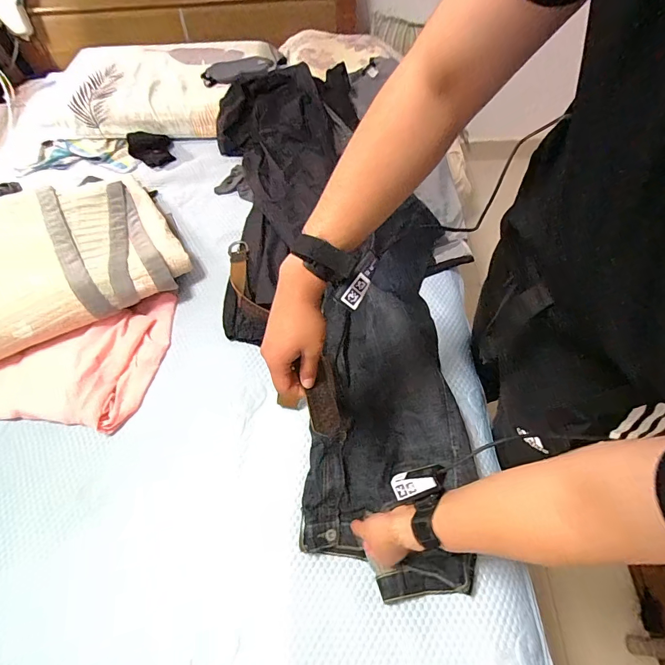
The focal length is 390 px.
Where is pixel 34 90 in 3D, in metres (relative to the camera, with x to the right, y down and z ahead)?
(-1.131, -0.919, 1.464)

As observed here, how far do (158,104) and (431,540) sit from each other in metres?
1.331

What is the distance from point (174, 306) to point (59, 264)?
0.802ft

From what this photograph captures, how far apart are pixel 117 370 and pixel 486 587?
0.784m

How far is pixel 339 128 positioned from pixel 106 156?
75.0 cm

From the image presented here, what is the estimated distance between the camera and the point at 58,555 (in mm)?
630

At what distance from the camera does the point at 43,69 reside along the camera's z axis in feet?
4.846

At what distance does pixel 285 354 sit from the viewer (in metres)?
0.433

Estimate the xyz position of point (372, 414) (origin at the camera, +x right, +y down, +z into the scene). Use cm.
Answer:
(7.6, 15.7, 73.9)

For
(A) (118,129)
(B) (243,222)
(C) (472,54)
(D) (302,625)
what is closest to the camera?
(C) (472,54)

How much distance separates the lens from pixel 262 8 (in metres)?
1.357

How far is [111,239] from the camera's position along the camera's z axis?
0.889 meters

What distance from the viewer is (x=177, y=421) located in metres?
0.757

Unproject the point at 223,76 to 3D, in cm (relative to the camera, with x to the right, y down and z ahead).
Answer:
(-33.6, -78.8, 118.6)

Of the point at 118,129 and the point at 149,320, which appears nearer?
the point at 149,320

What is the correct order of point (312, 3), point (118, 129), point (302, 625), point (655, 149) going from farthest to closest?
point (312, 3), point (118, 129), point (302, 625), point (655, 149)

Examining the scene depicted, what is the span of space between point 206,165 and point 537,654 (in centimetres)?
134.7

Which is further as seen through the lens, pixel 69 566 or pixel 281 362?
pixel 69 566

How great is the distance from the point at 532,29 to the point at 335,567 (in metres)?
0.716

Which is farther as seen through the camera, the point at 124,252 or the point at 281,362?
the point at 124,252

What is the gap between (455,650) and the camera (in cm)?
57.1

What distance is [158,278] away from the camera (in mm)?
834

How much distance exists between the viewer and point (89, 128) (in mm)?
1219
